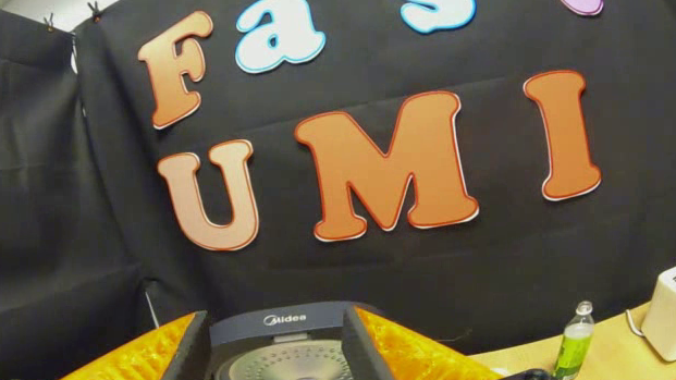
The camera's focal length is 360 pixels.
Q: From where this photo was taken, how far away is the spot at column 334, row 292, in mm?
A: 834 millimeters, roughly.
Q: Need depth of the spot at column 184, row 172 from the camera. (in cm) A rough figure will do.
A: Around 91 centimeters.
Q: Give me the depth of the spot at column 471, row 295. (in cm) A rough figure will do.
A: The spot at column 471, row 295 sits about 75 centimeters away.
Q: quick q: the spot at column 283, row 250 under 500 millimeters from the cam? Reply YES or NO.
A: NO
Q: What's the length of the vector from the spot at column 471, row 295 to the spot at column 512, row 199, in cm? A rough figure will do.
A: roughly 26 centimeters
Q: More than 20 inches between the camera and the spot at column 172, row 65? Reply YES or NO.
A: YES
